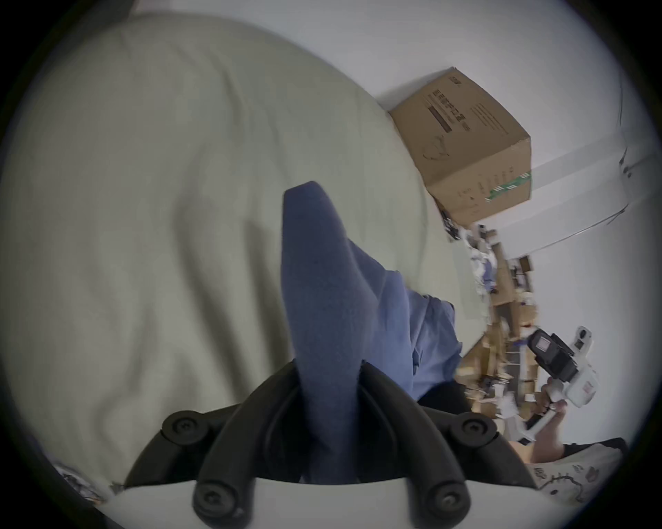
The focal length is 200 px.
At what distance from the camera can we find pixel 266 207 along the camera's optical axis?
0.179m

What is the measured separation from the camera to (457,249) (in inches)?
23.40

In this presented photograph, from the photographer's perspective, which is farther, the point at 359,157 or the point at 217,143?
the point at 359,157

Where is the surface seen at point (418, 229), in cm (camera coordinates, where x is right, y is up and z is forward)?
(20.3, 8.5, 42.8)

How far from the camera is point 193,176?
135mm

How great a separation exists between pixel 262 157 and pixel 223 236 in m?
0.109

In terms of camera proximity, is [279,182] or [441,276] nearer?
[279,182]

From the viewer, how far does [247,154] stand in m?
0.178

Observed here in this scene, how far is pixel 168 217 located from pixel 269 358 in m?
0.140

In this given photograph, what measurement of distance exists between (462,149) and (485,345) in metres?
1.285

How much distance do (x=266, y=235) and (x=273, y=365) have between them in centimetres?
11.4

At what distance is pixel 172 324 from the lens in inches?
4.05

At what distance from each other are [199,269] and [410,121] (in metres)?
1.064

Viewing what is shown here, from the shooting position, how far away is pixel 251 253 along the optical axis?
0.517 ft

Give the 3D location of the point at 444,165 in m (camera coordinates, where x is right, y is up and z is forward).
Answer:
(0.437, 0.385, 0.610)

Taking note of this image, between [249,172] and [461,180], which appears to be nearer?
[249,172]

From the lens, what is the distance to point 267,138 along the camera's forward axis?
202 millimetres

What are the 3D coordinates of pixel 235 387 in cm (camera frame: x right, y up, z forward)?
(-7.2, -9.2, 11.7)

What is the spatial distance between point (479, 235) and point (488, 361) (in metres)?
0.918

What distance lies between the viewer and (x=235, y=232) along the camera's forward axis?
6.01 inches

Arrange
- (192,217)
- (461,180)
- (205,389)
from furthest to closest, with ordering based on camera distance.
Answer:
(461,180), (192,217), (205,389)

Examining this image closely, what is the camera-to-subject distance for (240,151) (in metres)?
0.173

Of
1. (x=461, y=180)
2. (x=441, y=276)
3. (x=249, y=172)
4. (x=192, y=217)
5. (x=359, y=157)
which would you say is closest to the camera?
(x=192, y=217)
